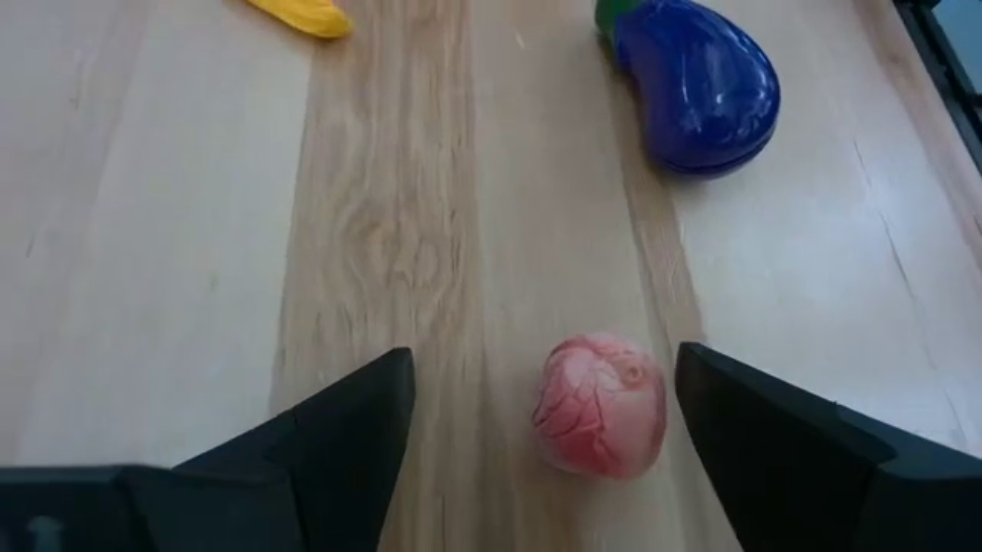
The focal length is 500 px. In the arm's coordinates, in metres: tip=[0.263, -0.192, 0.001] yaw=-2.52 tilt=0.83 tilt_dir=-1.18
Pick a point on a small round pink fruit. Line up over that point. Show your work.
Small round pink fruit: at (602, 405)
Spot straight below the gripper: (542, 367)
Gap right in the image ≈ 0.009 m
Gap up in the image ≈ -0.010 m
Image right, in the arm's axes = (cos(yaw), sin(yaw)) = (cos(-2.52), sin(-2.52)) = (-0.813, -0.582)
Image up, in the arm's axes = (-sin(yaw), cos(yaw)) = (0.582, -0.813)
Move = gap right × image right + gap up × image up = 0.009 × (-0.813, -0.582) + (-0.010) × (0.582, -0.813) = (-0.013, 0.003) m
Target = tip + move = (0.263, -0.192) + (-0.013, 0.003) = (0.250, -0.189) m
Length of the move = √((-0.013)² + 0.003²) = 0.013 m
Lined up before moving (within 0.02 m)? 0.013 < 0.02, so yes
